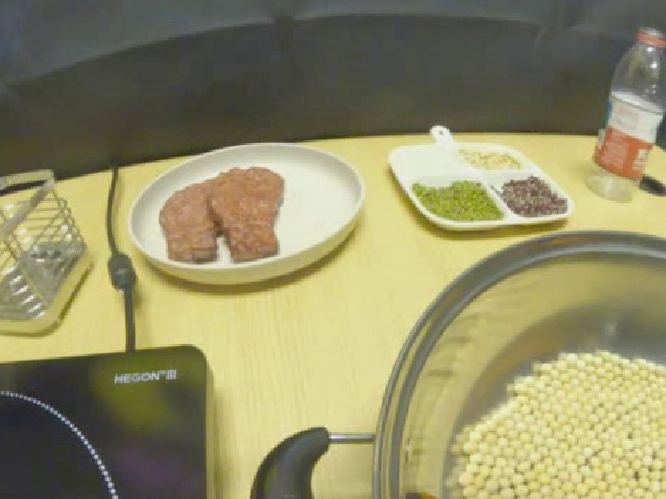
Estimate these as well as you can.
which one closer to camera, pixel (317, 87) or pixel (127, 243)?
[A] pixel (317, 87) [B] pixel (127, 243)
B
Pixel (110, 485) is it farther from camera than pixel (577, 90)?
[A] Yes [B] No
B
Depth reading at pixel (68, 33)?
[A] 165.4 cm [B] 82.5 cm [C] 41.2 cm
C
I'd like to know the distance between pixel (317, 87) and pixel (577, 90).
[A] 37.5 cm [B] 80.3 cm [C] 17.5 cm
A
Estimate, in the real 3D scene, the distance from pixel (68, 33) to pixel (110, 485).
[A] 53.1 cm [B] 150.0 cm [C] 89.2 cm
A
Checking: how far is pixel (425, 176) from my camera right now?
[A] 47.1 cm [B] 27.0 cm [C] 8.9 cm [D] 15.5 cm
A
